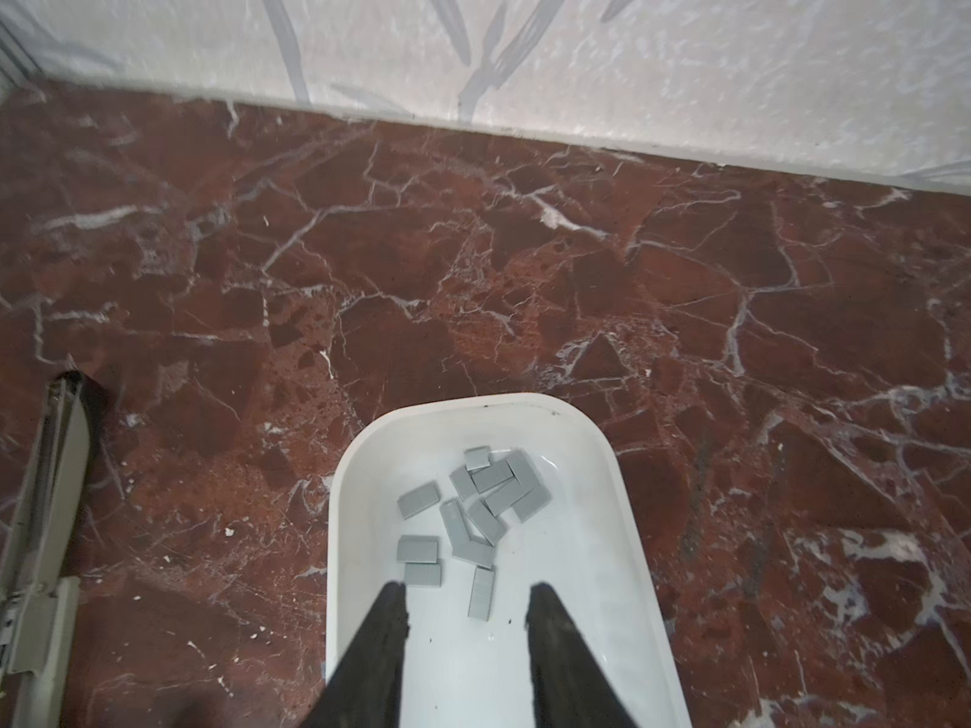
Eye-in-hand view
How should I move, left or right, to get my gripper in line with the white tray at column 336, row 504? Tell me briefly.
Left.
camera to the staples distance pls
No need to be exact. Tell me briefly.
Somewhere near 277 mm.
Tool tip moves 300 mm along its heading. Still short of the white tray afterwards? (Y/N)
N.
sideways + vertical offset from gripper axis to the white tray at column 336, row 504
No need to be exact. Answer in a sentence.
Go 68 mm to the left and 79 mm down.
